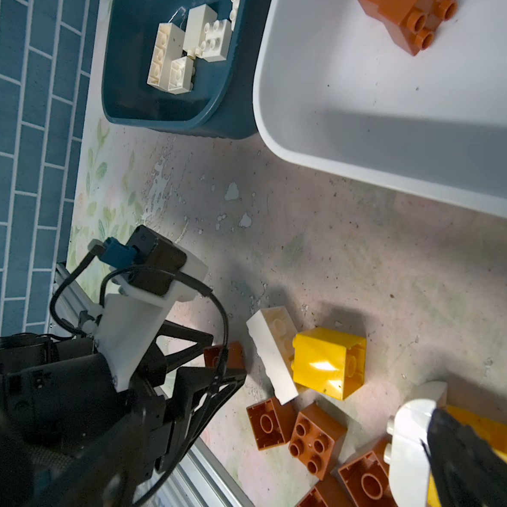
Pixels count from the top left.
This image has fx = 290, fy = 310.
The left-right offset of the brown square plastic brick at 364,475 with respect to the end effector is 5cm right.
The end effector reaches the brown lego at 318,436 with its fingertips after moving 3cm right, 11cm down and 7cm forward.
The gap from the gripper tips to the yellow plastic brick at 329,353 is around 10cm.
Projected onto the approach axis, the distance from the fingertips to the brown square plastic brick at 364,475 comes to 4cm.
